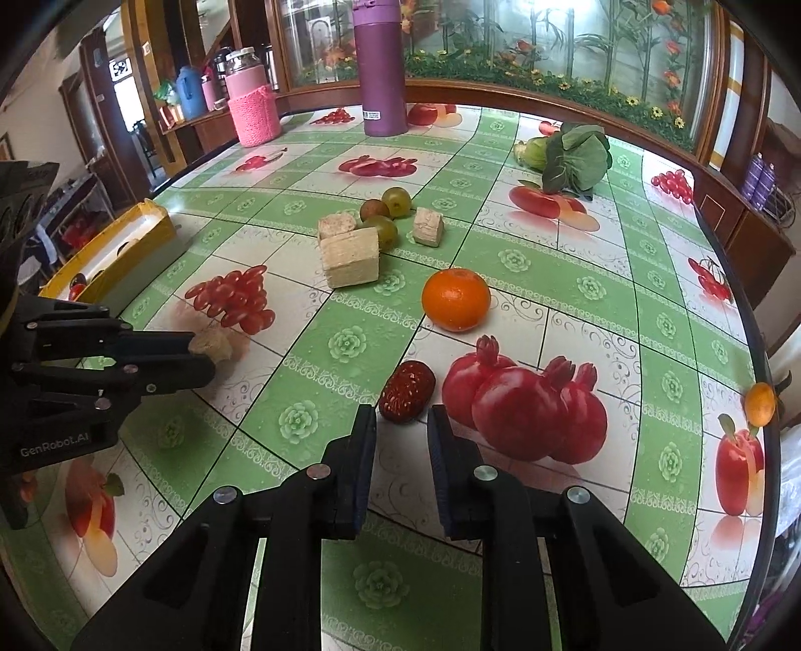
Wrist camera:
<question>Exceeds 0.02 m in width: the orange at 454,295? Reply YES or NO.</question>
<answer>YES</answer>
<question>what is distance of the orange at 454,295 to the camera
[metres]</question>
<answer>0.15</answer>
